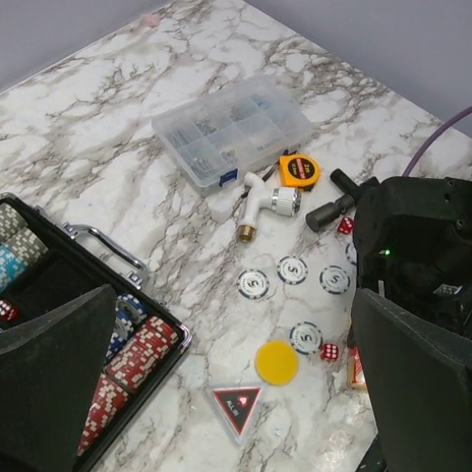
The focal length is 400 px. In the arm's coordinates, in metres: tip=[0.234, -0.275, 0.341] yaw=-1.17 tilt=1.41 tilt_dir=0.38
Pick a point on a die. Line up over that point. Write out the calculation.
Die: pixel (330, 355)
Going straight down, the gripper lands at: (210, 420)
Offset right in the image ≈ 0.133 m
Offset up in the image ≈ 0.068 m
Image right, in the arm's axes = (cos(yaw), sin(yaw)) = (cos(-1.17), sin(-1.17)) = (0.390, -0.921)
Image up, in the arm's axes = (-sin(yaw), cos(yaw)) = (0.921, 0.390)
Move = offset right × image right + offset up × image up = 0.133 × (0.390, -0.921) + 0.068 × (0.921, 0.390) = (0.114, -0.096) m
New position = tip + move = (0.234, -0.275) + (0.114, -0.096) = (0.348, -0.371) m
Length of the move = √(0.114² + (-0.096)²) = 0.149 m
Already lined up (within 0.02 m)? 0.149 ≥ 0.02, so no
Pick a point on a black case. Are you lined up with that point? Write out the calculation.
Black case: pixel (69, 272)
Going straight down, the gripper lands at: (210, 420)
Offset right in the image ≈ -0.174 m
Offset up in the image ≈ 0.155 m
Image right, in the arm's axes = (cos(yaw), sin(yaw)) = (cos(-1.17), sin(-1.17)) = (0.390, -0.921)
Image up, in the arm's axes = (-sin(yaw), cos(yaw)) = (0.921, 0.390)
Move = offset right × image right + offset up × image up = -0.174 × (0.390, -0.921) + 0.155 × (0.921, 0.390) = (0.075, 0.221) m
New position = tip + move = (0.234, -0.275) + (0.075, 0.221) = (0.309, -0.054) m
Length of the move = √(0.075² + 0.221²) = 0.233 m
Lined up (within 0.02 m)? 0.233 ≥ 0.02, so no
